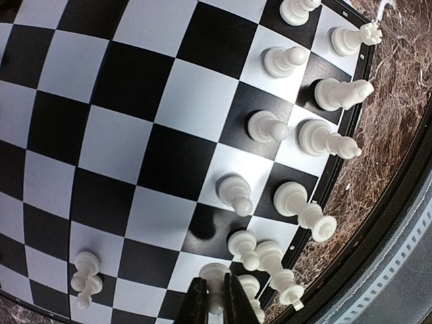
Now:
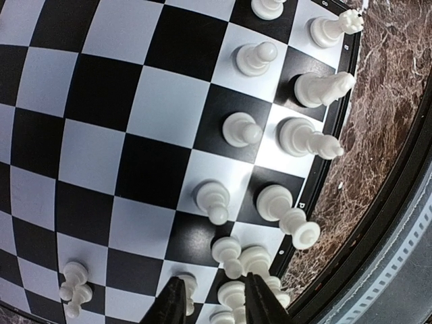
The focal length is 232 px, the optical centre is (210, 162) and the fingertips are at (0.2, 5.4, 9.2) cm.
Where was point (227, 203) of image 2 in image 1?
[248, 197]
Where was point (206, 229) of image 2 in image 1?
[223, 222]
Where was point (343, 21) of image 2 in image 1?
[364, 33]
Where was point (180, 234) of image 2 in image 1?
[198, 226]
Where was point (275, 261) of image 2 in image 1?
[286, 256]
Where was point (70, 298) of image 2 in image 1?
[81, 288]
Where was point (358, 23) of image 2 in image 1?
[376, 35]
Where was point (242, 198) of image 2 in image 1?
[261, 193]
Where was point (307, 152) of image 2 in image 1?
[325, 151]
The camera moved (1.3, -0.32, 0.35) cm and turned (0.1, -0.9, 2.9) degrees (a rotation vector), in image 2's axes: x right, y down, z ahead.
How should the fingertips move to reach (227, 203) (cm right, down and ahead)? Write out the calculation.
In image 1: (248, 197)
Lens distortion: small
Corrected for the turn = (248, 197) rotated by (-0.1, 0.9, -2.9) degrees = (254, 195)
Disparity in x = 254 − 227 = 27 px
Pixels from centre = 254 − 210 = 44 px
Depth = (focal length × move right − pixels from centre × move ahead) / disparity = (232 × 1.3 − 44 × 0.35) / 27 = (301.6 − 15.4) / 27 = 286.2 / 27 = 10.6 cm
Right of the camera = (x − centre x) × depth / focal length = (227 − 210) × 10.6 / 232 = 0.8 cm
Down from the camera = (y − centre y) × depth / focal length = (203 − 162) × 10.6 / 232 = 1.9 cm
Offset = (right, down, depth) − fingertips = (0.8, 1.9, 10.6) − (0.2, 5.4, 9.2) = (0.6, -3.5, 1.4) cm
Between the fingers? no
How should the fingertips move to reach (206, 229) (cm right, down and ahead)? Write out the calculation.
In image 1: (223, 222)
Lens distortion: small
Corrected for the turn = (223, 222) rotated by (-0.1, 0.9, -2.9) degrees = (230, 222)
Disparity in x = 230 − 206 = 24 px
Pixels from centre = 230 − 210 = 20 px
Depth = (focal length × move right − pixels from centre × move ahead) / disparity = (232 × 1.3 − 20 × 0.35) / 24 = (301.6 − 7) / 24 = 294.6 / 24 = 12.3 cm
Right of the camera = (x − centre x) × depth / focal length = (206 − 210) × 12.3 / 232 = -0.2 cm
Down from the camera = (y − centre y) × depth / focal length = (229 − 162) × 12.3 / 232 = 3.6 cm
Offset = (right, down, depth) − fingertips = (-0.2, 3.6, 12.3) − (0.2, 5.4, 9.2) = (-0.4, -1.8, 3.1) cm
Between the fingers? no
